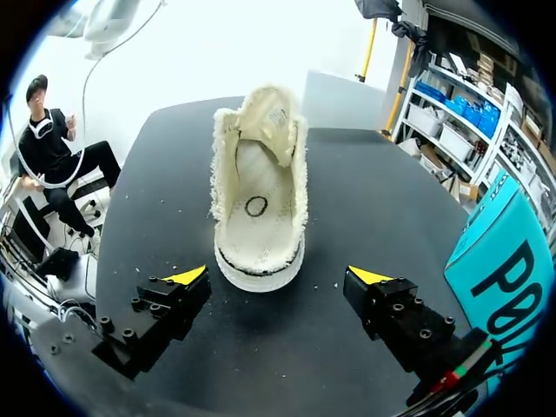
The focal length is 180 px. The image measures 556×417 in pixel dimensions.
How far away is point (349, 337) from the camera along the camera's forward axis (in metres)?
0.12

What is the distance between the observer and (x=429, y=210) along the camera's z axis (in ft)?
0.81

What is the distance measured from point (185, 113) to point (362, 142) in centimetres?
49.6

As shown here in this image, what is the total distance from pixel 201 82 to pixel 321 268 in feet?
5.17

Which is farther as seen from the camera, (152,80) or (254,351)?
(152,80)

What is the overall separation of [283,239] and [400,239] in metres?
0.16

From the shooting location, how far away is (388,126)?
5.403 ft

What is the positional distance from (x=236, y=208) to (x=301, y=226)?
0.08 meters

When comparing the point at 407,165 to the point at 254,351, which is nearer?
the point at 254,351

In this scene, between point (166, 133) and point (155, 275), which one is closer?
point (155, 275)

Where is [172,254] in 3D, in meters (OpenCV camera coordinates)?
(-0.103, 0.047, 0.152)

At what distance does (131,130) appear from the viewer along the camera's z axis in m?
1.08

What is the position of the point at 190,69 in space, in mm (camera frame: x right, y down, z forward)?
(-682, -1067, 1002)

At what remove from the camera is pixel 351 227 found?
0.20 metres

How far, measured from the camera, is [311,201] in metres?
0.23

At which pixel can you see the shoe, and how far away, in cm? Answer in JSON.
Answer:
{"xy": [260, 204], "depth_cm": 19.6}

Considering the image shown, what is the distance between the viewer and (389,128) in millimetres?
1665

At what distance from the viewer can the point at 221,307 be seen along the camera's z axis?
0.415ft
